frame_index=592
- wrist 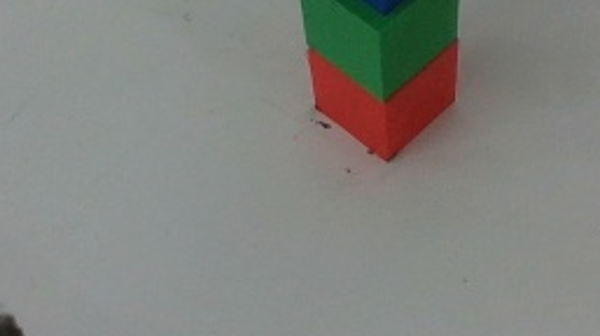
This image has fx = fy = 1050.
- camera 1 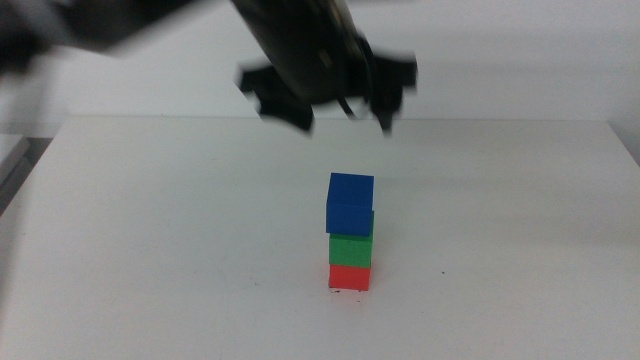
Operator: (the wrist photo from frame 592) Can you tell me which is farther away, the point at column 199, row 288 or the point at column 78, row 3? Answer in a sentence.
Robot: It's the point at column 78, row 3.
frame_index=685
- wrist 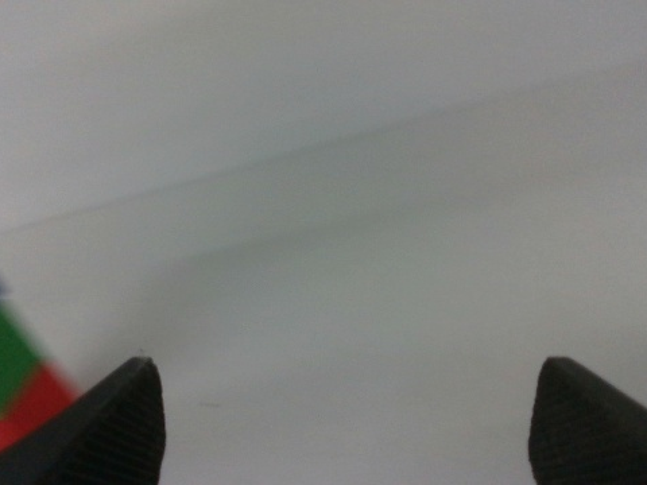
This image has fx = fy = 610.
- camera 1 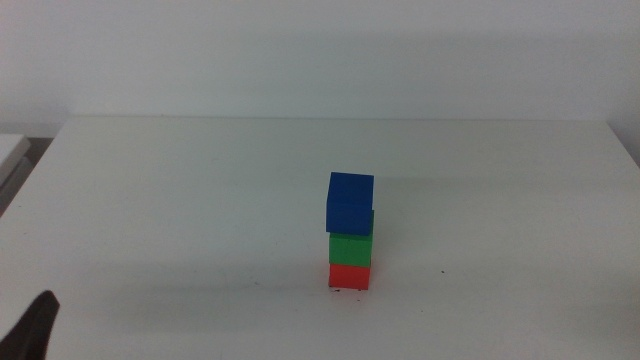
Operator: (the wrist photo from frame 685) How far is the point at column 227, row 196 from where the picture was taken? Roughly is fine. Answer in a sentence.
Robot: It's 57 cm away.
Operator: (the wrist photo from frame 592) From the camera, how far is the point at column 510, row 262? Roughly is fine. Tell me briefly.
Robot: Approximately 48 cm.
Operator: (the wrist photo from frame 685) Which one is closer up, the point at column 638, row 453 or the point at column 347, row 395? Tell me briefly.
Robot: The point at column 638, row 453, it seems.
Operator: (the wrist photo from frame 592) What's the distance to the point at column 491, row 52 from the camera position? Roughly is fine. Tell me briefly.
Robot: 53 cm, roughly.
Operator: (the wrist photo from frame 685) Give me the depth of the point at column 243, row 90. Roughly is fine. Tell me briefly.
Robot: 59 cm from the camera.
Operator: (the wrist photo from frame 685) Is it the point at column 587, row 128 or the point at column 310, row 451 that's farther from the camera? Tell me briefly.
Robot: Probably the point at column 587, row 128.
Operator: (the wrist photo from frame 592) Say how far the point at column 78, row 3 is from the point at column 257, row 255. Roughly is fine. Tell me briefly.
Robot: roughly 19 cm
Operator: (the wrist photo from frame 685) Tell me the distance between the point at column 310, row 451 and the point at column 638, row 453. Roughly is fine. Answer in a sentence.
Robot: My estimate is 25 cm.
